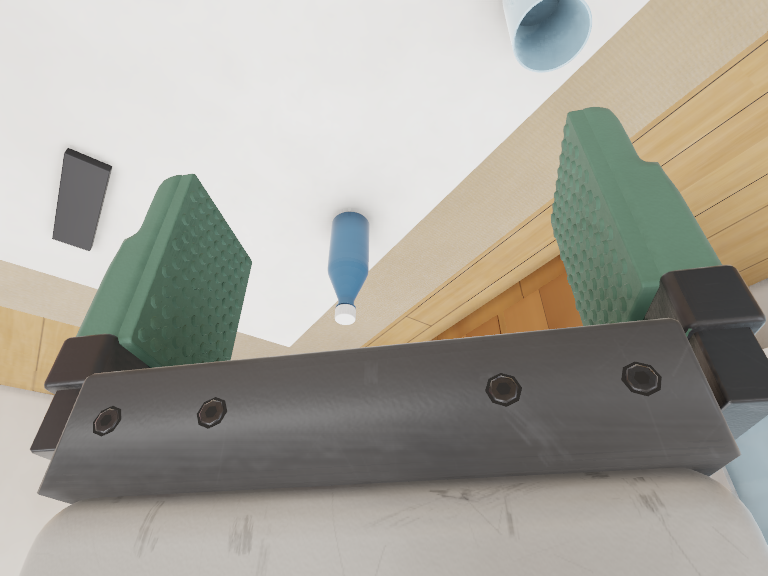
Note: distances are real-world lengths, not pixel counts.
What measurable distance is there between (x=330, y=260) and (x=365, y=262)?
50mm

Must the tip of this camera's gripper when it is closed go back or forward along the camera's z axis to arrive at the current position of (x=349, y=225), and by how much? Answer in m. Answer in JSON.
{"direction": "forward", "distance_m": 0.544}

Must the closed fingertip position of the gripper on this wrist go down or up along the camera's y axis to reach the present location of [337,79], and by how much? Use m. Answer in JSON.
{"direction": "up", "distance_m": 0.217}

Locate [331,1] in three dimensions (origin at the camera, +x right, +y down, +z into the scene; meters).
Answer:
(-0.054, -0.292, 0.462)

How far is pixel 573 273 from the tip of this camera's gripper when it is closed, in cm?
5.5

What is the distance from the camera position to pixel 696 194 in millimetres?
1277

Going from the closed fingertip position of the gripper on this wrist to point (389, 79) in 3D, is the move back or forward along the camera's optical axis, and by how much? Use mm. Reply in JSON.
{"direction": "forward", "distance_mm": 399}

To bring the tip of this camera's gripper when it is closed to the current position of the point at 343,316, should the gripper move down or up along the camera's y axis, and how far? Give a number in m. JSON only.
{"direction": "down", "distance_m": 0.063}

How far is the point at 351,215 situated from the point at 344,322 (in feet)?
0.565

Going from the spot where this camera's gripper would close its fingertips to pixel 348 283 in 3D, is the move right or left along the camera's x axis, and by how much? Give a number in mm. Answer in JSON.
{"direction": "left", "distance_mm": 49}

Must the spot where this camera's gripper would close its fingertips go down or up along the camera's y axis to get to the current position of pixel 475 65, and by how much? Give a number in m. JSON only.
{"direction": "up", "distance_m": 0.227}

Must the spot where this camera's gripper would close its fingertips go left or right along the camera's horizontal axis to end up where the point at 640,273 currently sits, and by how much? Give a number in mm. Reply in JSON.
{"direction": "right", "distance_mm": 44}

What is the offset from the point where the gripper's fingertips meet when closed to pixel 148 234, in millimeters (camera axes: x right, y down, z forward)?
(-56, 13, -21)

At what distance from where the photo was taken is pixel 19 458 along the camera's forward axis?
7.115 ft

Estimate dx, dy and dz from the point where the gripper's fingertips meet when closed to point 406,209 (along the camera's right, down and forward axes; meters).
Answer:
(0.035, -0.094, 0.563)

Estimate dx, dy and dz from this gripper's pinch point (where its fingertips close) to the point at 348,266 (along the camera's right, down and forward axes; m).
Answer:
(-0.049, -0.004, 0.502)

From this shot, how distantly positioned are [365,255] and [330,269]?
0.181ft

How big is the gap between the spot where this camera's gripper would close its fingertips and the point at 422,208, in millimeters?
573

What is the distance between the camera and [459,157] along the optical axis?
2.020ft

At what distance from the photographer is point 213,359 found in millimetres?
118
